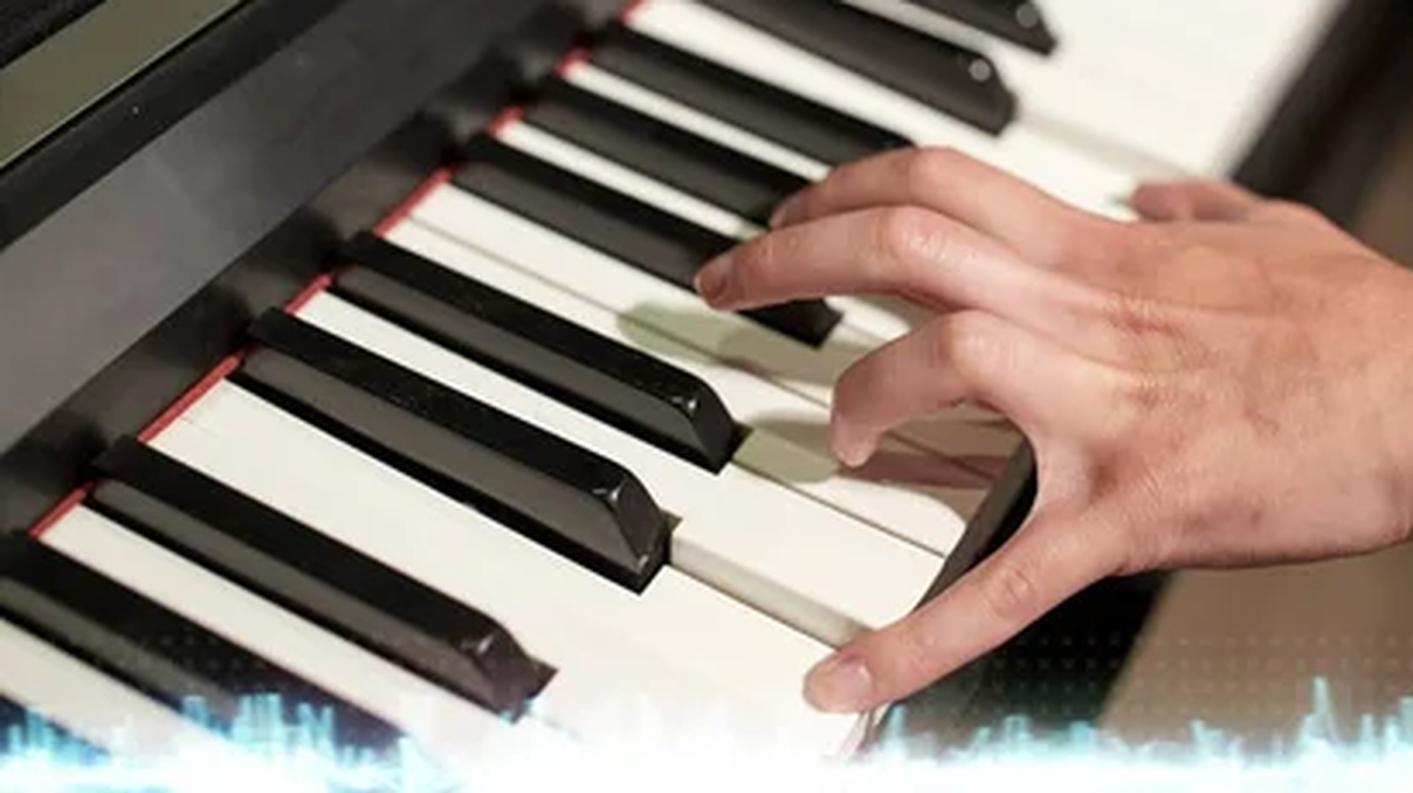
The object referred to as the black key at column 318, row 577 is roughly 3.6 inches long.
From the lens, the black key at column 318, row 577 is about 21.1 inches away.
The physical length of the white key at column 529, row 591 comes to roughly 5.5 inches.
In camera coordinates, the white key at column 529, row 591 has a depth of 21.6 inches.
